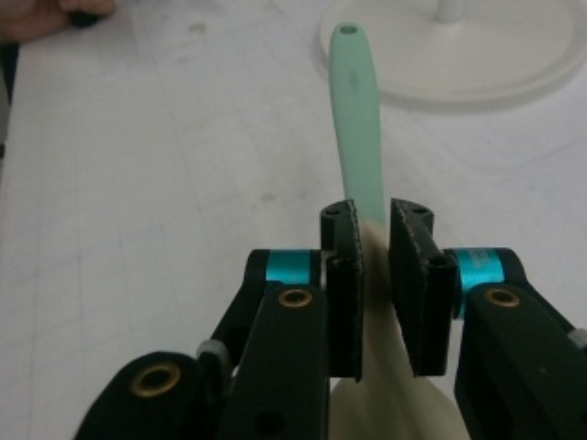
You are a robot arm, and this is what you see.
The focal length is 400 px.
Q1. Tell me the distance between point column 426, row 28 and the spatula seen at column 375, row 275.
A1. I get 0.26 metres.

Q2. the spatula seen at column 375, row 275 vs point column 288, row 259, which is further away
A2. The spatula seen at column 375, row 275 is further.

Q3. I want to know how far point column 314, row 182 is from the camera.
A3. I'd estimate 0.24 metres.

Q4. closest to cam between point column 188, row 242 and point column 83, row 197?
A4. I'd say point column 188, row 242.

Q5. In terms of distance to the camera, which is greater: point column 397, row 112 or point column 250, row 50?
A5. The farther one is point column 250, row 50.

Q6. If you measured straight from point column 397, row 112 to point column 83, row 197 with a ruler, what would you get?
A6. approx 0.21 metres

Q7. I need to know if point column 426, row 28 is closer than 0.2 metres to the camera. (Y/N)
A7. N

